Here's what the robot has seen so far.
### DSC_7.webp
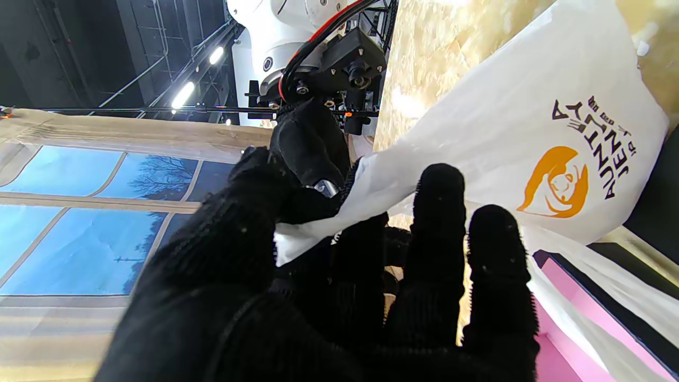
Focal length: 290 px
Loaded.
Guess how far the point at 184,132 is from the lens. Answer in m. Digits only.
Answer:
1.07
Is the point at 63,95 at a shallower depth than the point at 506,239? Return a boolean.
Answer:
False
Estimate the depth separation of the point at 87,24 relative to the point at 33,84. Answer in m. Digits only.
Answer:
0.57
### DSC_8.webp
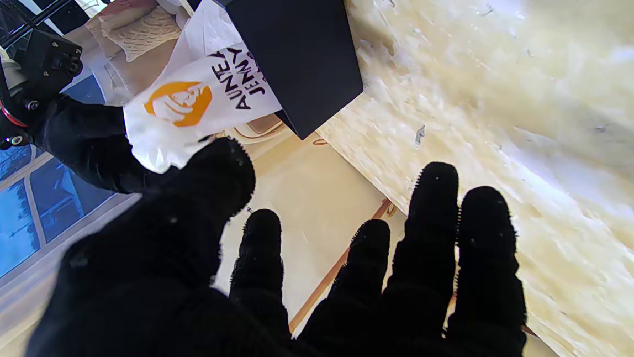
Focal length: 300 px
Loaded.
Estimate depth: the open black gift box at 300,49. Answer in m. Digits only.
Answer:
0.21
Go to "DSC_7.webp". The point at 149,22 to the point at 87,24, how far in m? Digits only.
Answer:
0.86
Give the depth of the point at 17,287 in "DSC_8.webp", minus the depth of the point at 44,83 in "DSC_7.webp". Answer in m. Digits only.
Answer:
-2.44
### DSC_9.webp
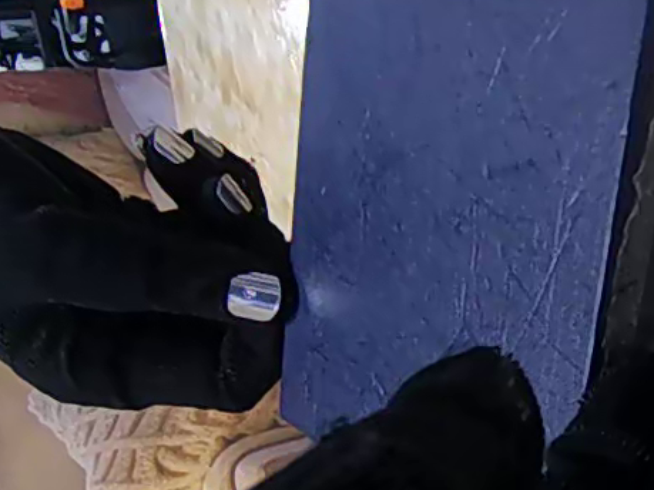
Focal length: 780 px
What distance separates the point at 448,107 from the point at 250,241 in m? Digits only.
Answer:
0.10
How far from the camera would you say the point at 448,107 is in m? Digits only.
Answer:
0.19
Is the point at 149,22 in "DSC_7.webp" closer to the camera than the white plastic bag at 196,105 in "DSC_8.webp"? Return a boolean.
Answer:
False
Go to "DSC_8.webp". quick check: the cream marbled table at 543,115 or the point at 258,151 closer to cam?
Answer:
cream marbled table at 543,115
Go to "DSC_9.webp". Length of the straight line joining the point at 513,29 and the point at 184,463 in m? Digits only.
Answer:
0.45
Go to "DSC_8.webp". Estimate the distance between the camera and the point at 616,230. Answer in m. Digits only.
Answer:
0.15
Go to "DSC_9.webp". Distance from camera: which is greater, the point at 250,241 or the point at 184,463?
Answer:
point at 184,463
